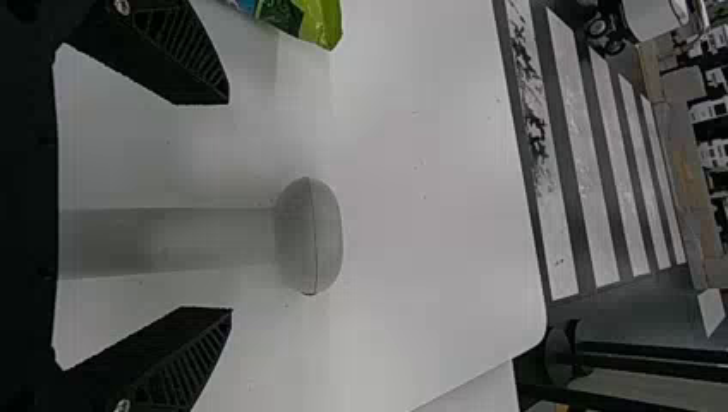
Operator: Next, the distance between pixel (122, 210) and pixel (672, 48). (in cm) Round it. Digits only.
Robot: 783
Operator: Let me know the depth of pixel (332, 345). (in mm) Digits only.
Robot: 268
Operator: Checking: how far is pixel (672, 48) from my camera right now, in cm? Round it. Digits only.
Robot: 581
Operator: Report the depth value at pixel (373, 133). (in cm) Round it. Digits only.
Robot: 34
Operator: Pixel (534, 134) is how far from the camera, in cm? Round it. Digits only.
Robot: 240
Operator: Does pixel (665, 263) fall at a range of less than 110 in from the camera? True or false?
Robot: False.
